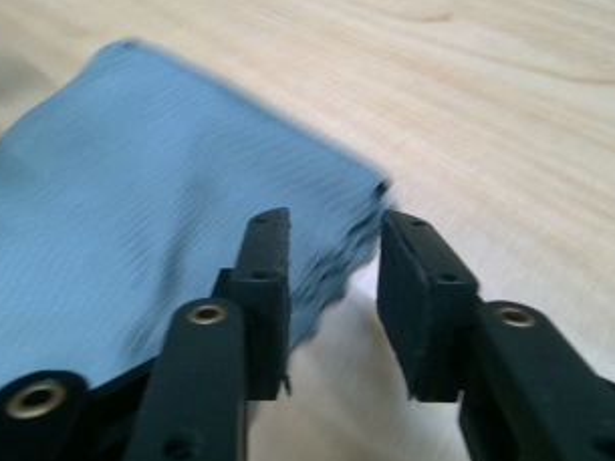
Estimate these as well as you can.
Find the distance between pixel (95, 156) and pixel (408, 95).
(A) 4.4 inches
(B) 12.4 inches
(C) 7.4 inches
(A)
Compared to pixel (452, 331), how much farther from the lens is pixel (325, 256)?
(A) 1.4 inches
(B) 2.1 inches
(B)
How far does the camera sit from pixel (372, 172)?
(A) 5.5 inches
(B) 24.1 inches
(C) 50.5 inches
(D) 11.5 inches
(A)
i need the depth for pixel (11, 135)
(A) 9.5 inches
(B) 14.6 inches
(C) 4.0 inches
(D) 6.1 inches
(D)
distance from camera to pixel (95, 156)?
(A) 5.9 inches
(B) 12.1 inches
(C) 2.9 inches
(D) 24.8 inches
(A)
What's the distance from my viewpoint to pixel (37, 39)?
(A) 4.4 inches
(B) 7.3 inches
(B)
